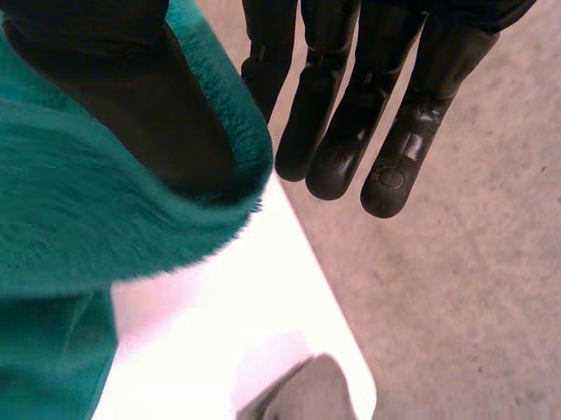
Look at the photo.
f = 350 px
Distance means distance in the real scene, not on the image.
| distance from the spot at (485, 183) to the spot at (401, 199) | 59 centimeters |
| d(the spot at (343, 315), the spot at (537, 50)) | 60 centimeters |
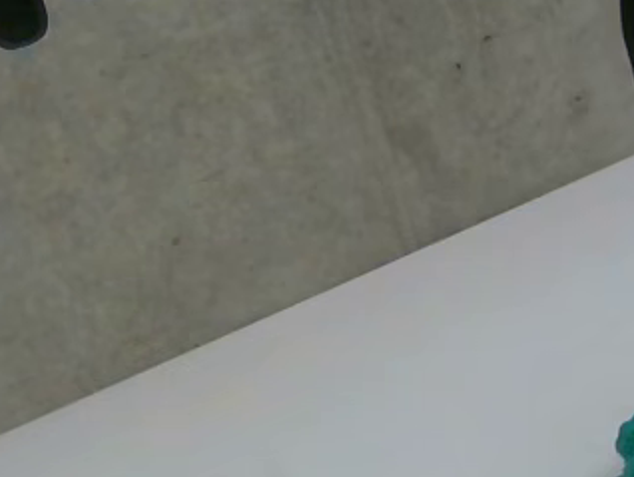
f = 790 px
| distance from the spot at (94, 120) to the spot at (206, 194) | 12 centimeters |
| d(the spot at (282, 266), the spot at (298, 142)) | 12 centimeters |
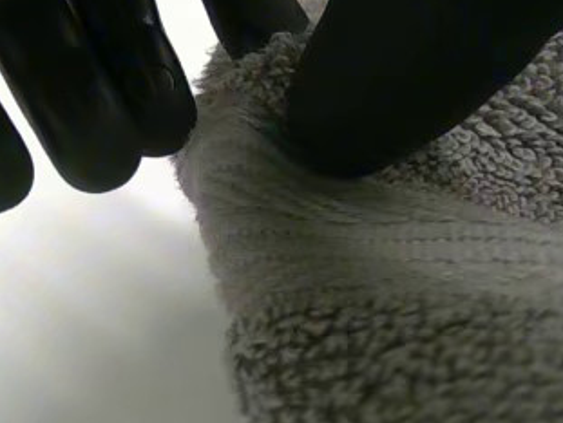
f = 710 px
| distance from the spot at (194, 33) to the spot at (71, 411) | 21 centimeters |
| d(the spot at (165, 169), the spot at (89, 297)) | 6 centimeters |
